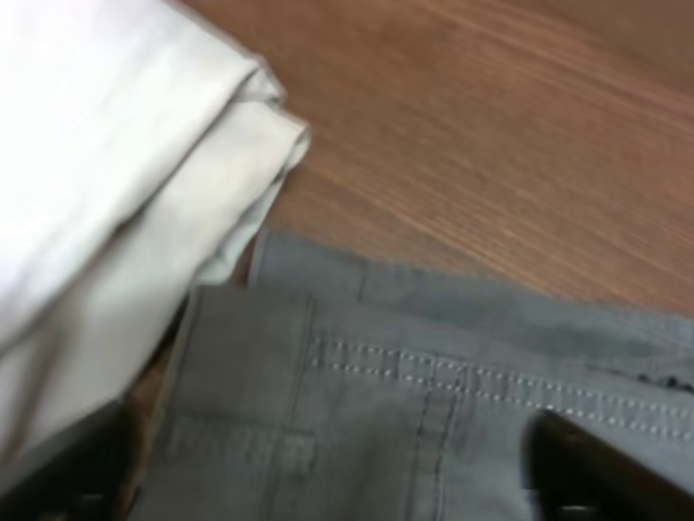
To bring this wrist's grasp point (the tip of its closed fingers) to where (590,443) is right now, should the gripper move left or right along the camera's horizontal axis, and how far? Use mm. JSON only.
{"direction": "right", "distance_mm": 43}

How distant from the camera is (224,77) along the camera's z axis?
153mm

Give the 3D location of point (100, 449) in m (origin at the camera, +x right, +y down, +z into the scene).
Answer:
(-0.043, 0.033, 0.081)

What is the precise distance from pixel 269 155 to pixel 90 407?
10.2 centimetres

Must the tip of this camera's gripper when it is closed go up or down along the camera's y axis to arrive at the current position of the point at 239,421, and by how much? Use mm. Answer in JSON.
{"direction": "down", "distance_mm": 20}

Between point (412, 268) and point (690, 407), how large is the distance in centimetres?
13.3

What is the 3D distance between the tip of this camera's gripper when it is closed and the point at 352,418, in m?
0.075

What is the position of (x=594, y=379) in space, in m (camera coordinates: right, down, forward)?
(0.103, 0.049, 0.196)

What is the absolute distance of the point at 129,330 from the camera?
151 mm

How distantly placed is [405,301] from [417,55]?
0.132 metres

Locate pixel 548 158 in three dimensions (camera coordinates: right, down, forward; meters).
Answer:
(0.100, -0.050, 0.234)

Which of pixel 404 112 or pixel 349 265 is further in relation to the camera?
pixel 404 112

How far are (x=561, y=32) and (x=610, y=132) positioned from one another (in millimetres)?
66

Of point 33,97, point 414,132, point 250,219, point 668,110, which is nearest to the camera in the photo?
point 33,97

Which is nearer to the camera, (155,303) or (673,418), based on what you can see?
(155,303)

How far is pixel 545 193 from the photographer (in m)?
0.226

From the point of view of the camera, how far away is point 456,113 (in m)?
0.233

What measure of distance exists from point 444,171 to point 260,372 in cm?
12.4

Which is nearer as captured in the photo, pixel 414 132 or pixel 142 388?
pixel 142 388

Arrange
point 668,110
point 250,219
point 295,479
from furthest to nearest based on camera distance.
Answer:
1. point 668,110
2. point 250,219
3. point 295,479

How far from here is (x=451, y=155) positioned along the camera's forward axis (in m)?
0.224

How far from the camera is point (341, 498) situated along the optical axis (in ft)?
0.521

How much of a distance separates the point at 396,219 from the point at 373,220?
0.011 meters

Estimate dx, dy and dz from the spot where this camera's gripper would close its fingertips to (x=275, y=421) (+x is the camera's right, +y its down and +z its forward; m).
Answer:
(-0.021, 0.021, 0.065)

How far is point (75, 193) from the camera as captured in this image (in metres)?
0.132

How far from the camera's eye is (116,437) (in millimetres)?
86

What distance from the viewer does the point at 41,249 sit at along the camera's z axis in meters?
0.127
